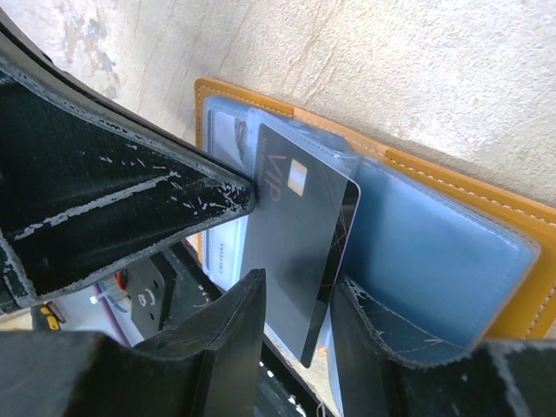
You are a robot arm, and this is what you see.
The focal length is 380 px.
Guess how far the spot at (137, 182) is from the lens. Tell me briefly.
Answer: Maybe 12.8 centimetres.
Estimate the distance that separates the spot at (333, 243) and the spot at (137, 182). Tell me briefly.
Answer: They're about 6.7 centimetres apart.
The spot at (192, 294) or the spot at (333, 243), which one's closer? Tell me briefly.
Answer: Should be the spot at (333, 243).
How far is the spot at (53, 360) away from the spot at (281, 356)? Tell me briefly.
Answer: 18.7 centimetres or so.
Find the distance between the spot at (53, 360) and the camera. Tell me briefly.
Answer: I'd estimate 3.3 centimetres.
